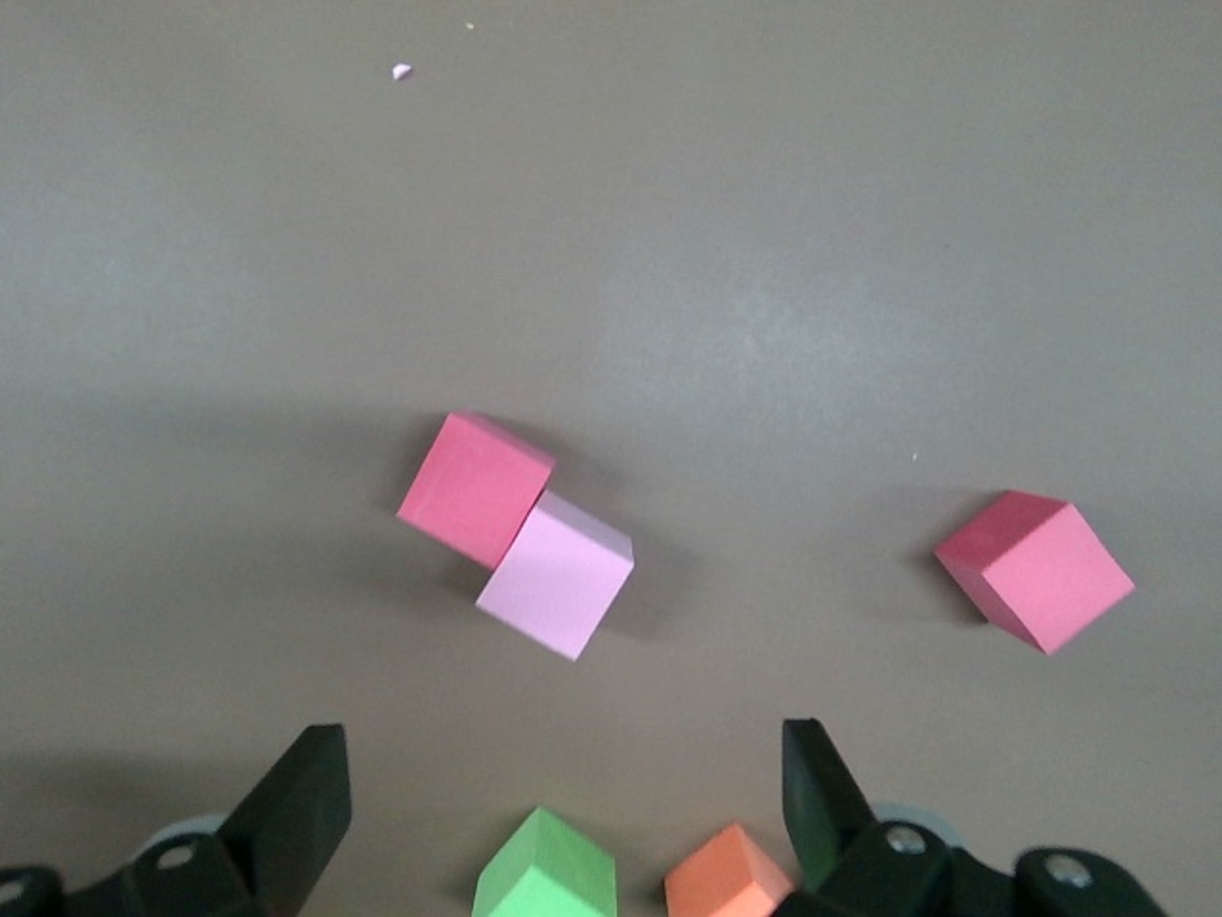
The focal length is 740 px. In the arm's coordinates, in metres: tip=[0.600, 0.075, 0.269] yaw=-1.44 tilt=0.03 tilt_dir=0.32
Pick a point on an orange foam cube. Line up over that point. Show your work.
Orange foam cube: pixel (730, 874)
Spot straight below the gripper: (592, 546)
Error right in the picture ≈ 0.074 m
Error up in the picture ≈ -0.195 m
Picture right, in the arm's axes = (cos(yaw), sin(yaw)) = (cos(-1.44), sin(-1.44)) = (0.130, -0.991)
Picture up, in the arm's axes = (-sin(yaw), cos(yaw)) = (0.991, 0.130)
Move = error right · picture right + error up · picture up = 0.074 · (0.130, -0.991) + (-0.195) · (0.991, 0.130) = (-0.184, -0.099) m
New position = tip + move = (0.600, 0.075) + (-0.184, -0.099) = (0.416, -0.024) m
Length of the move = √((-0.184)² + (-0.099)²) = 0.209 m
Lined up already (within 0.02 m)? 0.209 ≥ 0.02, so no
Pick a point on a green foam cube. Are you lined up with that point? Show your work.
Green foam cube: pixel (545, 870)
Spot straight below the gripper: (592, 546)
Error right in the picture ≈ -0.029 m
Error up in the picture ≈ -0.182 m
Picture right, in the arm's axes = (cos(yaw), sin(yaw)) = (cos(-1.44), sin(-1.44)) = (0.130, -0.991)
Picture up, in the arm's axes = (-sin(yaw), cos(yaw)) = (0.991, 0.130)
Move = error right · picture right + error up · picture up = -0.029 · (0.130, -0.991) + (-0.182) · (0.991, 0.130) = (-0.184, 0.005) m
New position = tip + move = (0.600, 0.075) + (-0.184, 0.005) = (0.416, 0.080) m
Length of the move = √((-0.184)² + 0.005²) = 0.184 m
Lined up (within 0.02 m)? 0.184 ≥ 0.02, so no
